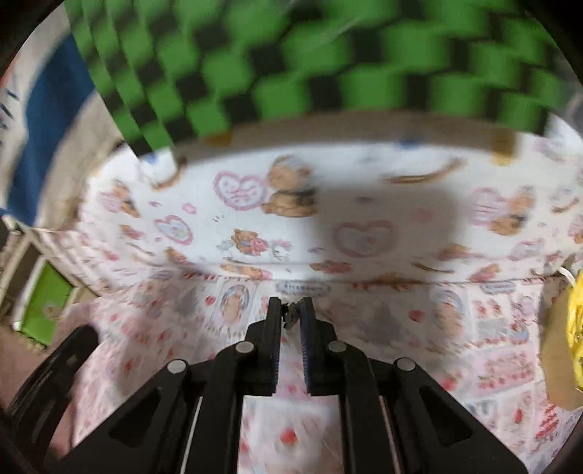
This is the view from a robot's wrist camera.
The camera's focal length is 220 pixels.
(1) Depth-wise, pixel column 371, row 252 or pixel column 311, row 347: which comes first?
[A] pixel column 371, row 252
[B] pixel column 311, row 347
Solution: [B]
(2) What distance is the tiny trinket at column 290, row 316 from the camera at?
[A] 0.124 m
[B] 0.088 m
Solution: [A]
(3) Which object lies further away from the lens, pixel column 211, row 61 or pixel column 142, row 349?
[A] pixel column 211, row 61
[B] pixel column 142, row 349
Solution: [B]
